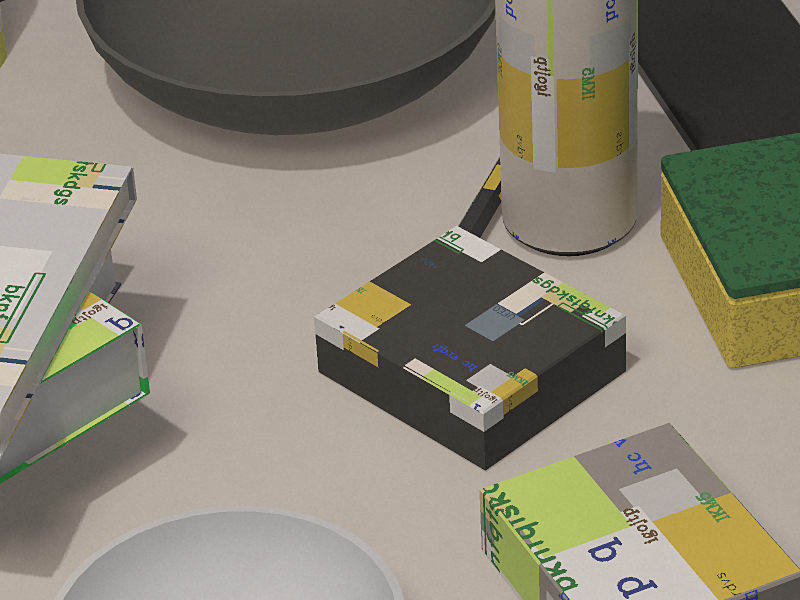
Input: Give me the depth of the box at (x=471, y=346).
Output: Maybe 106.4cm.
Input: Depth of point (x=775, y=388) from the viewer?
Output: Depth: 108.0cm.
Input: camera to point (x=642, y=569) longer than camera to point (x=155, y=354)? Answer yes or no.
Output: no
Input: How far does point (x=775, y=388) sit from the box at (x=471, y=346)?
Output: Approximately 11.3cm.
Input: From the camera, how far is point (x=94, y=576)?
Output: Close to 98.2cm.
Input: Tell me the distance from the camera to point (x=55, y=390).
Output: Point (x=55, y=390) sits about 100.7cm away.
Input: How far do you reckon point (x=155, y=354) is from point (x=429, y=418)?
Output: 11.8cm or so.
